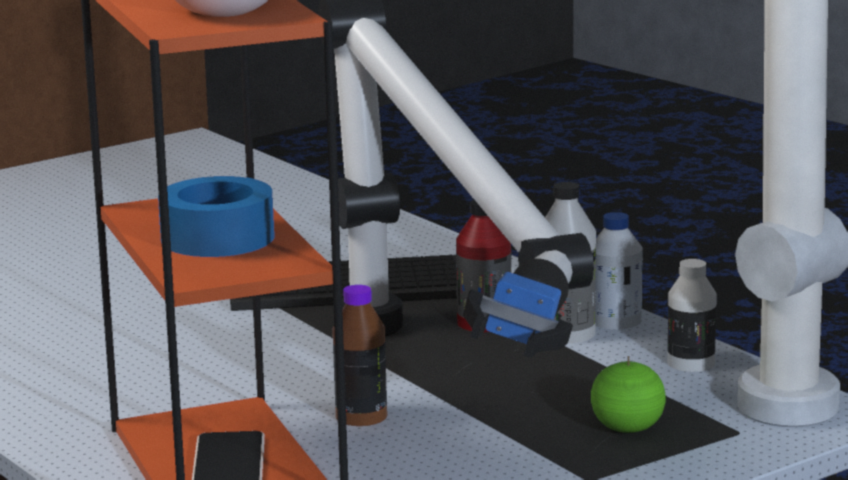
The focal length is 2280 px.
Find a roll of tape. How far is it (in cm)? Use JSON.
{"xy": [220, 216], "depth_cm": 223.6}
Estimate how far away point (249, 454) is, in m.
2.377
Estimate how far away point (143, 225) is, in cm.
234.6
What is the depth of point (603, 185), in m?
5.995
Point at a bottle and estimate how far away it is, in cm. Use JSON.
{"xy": [618, 275], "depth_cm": 273.1}
